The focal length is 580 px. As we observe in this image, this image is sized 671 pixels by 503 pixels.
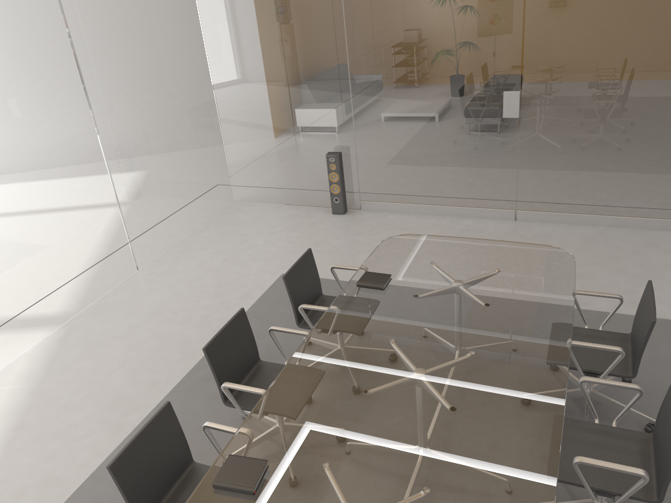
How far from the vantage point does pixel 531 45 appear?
205 inches

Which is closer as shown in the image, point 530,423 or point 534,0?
point 530,423

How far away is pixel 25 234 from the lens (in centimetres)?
463

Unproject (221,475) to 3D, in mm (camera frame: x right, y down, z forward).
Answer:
(-469, 918, 2385)

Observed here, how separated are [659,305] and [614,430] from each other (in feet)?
6.62

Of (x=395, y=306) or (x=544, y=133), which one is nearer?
(x=395, y=306)

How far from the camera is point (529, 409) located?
2586 mm

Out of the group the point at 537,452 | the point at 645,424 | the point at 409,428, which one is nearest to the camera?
the point at 537,452

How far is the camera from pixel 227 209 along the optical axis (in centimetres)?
711

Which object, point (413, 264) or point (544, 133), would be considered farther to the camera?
point (544, 133)

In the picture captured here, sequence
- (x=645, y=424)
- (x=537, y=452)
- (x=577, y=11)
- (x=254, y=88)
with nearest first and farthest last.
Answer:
(x=537, y=452) < (x=645, y=424) < (x=577, y=11) < (x=254, y=88)

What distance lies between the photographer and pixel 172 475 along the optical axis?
276 centimetres

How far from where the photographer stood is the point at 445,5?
210 inches

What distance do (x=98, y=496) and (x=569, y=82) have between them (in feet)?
16.1

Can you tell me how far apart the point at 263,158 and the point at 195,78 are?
45.9 inches

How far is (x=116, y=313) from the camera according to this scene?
16.9 feet

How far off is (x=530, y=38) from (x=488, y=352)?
3427 millimetres

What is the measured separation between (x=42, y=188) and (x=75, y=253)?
25.4 inches

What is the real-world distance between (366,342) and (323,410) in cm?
56

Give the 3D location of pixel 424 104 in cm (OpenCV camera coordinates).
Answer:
(89, -148, 584)

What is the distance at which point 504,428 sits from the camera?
98.3 inches

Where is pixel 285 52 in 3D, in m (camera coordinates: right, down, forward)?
(-0.53, -2.11, 6.17)

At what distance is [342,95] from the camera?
20.2 ft
